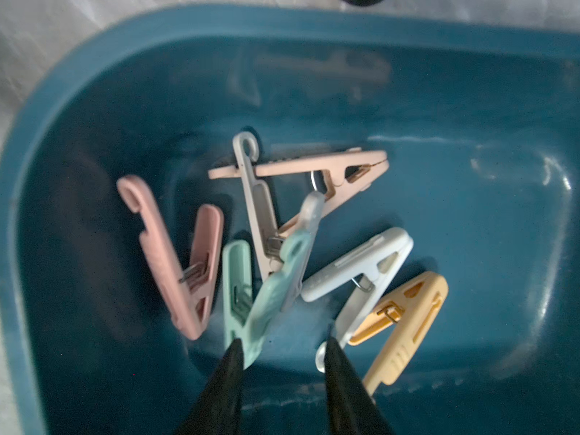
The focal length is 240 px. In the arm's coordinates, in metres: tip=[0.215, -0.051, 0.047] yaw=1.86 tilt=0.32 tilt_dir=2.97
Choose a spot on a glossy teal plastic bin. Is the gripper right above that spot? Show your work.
Glossy teal plastic bin: pixel (525, 166)
Spot straight below the gripper: (277, 303)
Error right in the picture ≈ 0.135 m
Error up in the picture ≈ 0.066 m
Picture right, in the arm's axes = (cos(yaw), sin(yaw)) = (cos(1.86), sin(1.86)) = (-0.285, 0.958)
Picture up, in the arm's axes = (-sin(yaw), cos(yaw)) = (-0.958, -0.285)
Move = error right × picture right + error up × picture up = 0.135 × (-0.285, 0.958) + 0.066 × (-0.958, -0.285) = (-0.102, 0.111) m
New position = tip + move = (0.215, -0.051) + (-0.102, 0.111) = (0.113, 0.060) m
Distance to move = √((-0.102)² + 0.111²) = 0.151 m
Lined up (within 0.02 m)? 0.151 ≥ 0.02, so no
